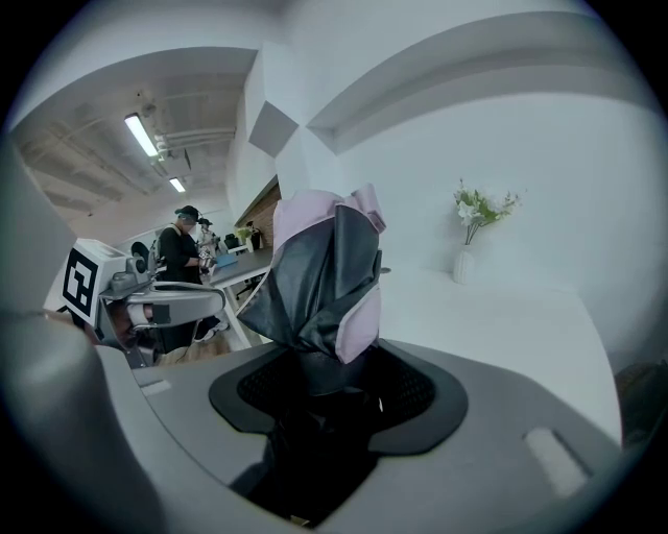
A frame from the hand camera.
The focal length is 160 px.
Of the two, the umbrella located at column 325, row 276 and the surface at column 219, row 172, the farther is the surface at column 219, row 172.
The camera is separated from the surface at column 439, row 345 by 252 millimetres.
Taking depth into account, the surface at column 439, row 345 and the umbrella located at column 325, row 276 are 301 millimetres apart.
The distance between the camera and the surface at column 337, row 131 comes out to 680 millimetres.
